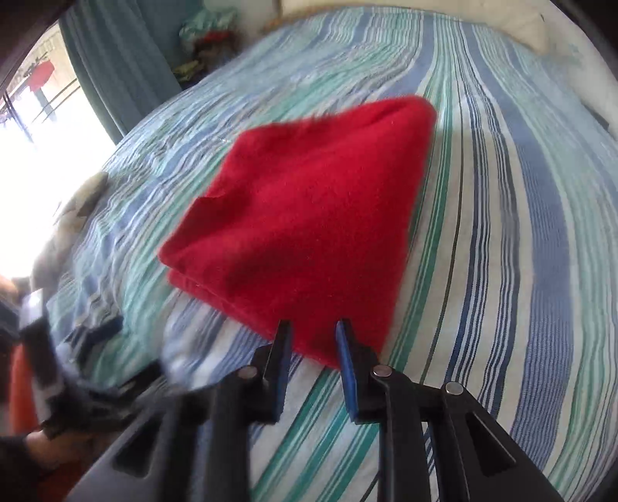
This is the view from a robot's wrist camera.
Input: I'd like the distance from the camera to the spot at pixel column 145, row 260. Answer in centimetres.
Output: 19.6
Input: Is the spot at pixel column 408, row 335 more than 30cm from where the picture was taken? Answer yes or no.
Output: no
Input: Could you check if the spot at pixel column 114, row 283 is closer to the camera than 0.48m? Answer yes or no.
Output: yes
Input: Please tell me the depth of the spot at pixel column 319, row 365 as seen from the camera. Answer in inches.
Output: 4.9
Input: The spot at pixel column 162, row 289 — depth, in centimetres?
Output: 17.3
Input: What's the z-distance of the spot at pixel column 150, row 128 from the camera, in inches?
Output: 20.2
